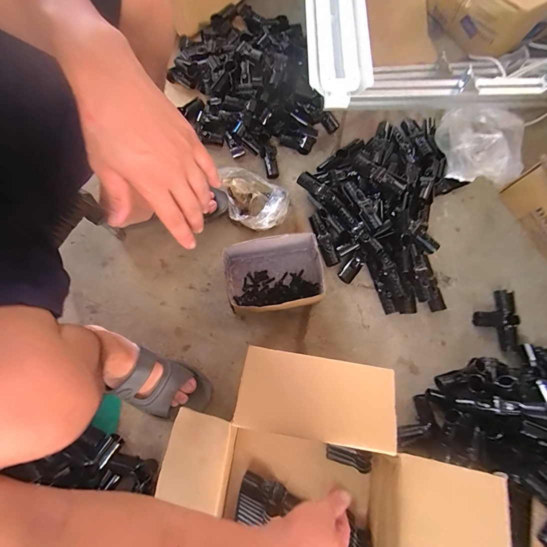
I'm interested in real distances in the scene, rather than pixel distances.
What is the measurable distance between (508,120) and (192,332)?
87.0 centimetres

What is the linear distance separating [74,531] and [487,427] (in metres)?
0.65

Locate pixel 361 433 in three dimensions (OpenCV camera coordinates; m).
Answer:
(0.142, 0.259, 0.503)

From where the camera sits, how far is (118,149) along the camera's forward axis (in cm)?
28.0

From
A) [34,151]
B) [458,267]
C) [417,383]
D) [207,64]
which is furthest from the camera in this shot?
[207,64]

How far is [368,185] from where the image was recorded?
719 millimetres

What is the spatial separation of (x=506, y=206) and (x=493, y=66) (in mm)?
394

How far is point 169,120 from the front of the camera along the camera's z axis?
0.30m

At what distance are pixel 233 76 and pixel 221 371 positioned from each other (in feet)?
2.39

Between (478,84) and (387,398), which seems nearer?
(387,398)

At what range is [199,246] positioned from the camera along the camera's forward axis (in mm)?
741

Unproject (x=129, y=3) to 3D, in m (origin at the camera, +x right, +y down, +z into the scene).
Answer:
(-0.163, -0.306, 0.353)

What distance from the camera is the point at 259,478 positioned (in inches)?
23.12

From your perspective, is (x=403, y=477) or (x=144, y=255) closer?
(x=403, y=477)

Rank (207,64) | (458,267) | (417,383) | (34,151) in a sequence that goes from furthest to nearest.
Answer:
(207,64), (458,267), (417,383), (34,151)

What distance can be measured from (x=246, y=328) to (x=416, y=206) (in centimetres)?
49.2

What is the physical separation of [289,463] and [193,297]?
1.282 ft

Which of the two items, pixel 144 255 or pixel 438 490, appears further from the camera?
pixel 144 255

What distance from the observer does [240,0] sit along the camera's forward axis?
978 mm

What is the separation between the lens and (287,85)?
0.81 metres

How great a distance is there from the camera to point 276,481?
0.59 meters

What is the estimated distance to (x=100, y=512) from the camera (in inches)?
10.97

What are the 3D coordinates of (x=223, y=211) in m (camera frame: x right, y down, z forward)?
(-0.122, -0.150, 0.754)
